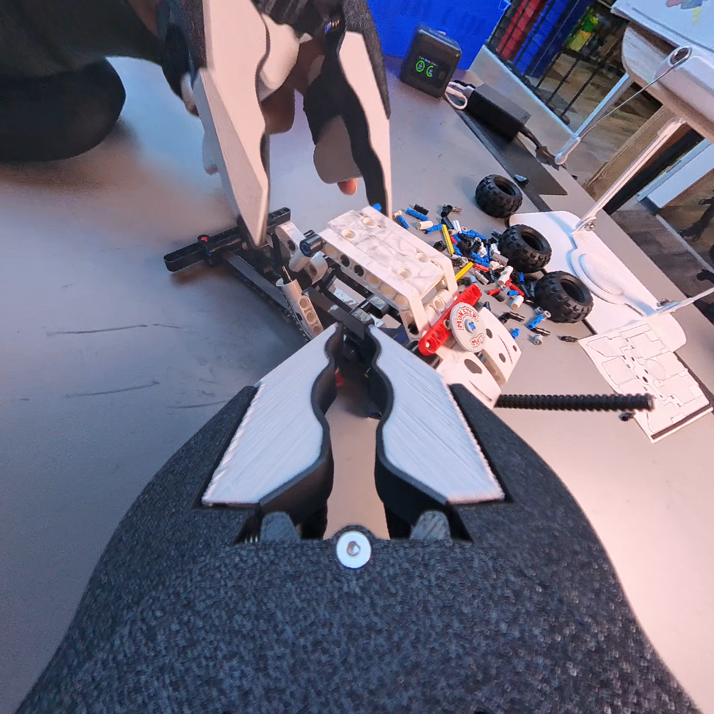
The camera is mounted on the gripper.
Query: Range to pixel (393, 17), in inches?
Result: 17.9 in
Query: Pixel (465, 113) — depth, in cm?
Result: 50.1 cm
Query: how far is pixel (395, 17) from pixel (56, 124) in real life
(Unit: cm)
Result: 51.6 cm
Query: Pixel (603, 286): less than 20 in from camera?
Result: Yep
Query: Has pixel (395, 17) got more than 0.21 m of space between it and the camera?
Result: Yep
